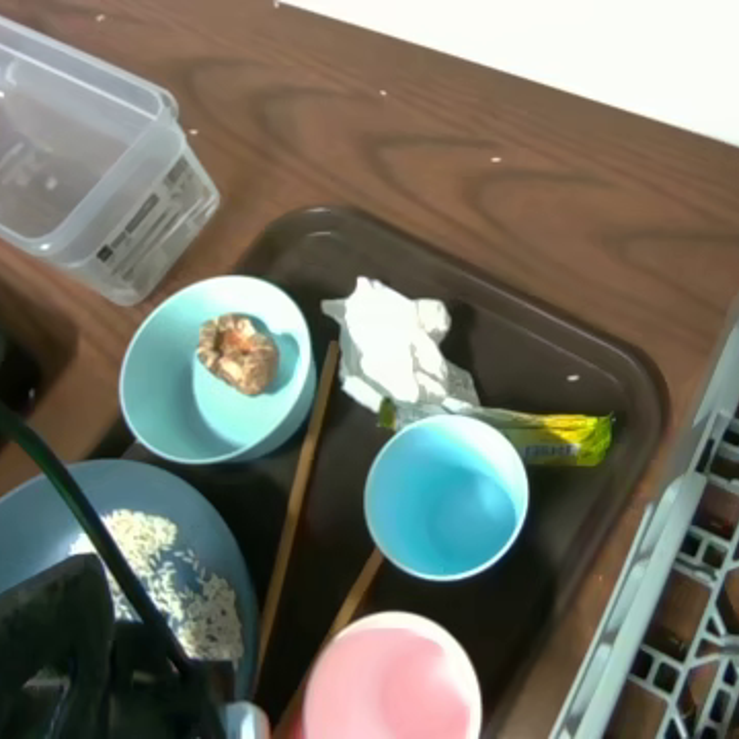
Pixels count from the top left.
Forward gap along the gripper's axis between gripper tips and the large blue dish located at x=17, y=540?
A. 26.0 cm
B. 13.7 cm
A. 26.0 cm
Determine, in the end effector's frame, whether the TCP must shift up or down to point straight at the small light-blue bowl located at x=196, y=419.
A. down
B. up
A. down
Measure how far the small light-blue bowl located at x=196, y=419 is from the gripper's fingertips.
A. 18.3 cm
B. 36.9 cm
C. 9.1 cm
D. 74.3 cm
B. 36.9 cm
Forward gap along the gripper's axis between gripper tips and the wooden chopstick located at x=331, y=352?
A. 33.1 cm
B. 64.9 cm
A. 33.1 cm
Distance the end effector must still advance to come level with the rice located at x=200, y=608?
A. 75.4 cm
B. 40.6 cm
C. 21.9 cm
C. 21.9 cm
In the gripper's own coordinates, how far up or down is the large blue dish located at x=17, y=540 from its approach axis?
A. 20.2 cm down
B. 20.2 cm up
A. 20.2 cm down
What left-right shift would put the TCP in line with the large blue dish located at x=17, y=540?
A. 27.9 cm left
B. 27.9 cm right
A. 27.9 cm left
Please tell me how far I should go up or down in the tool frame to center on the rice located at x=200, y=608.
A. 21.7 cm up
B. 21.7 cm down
B. 21.7 cm down
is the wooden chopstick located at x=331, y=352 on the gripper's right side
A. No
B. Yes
A. No
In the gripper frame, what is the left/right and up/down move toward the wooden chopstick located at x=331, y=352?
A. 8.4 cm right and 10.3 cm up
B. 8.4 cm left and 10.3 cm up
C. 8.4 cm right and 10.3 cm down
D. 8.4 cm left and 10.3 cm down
D. 8.4 cm left and 10.3 cm down
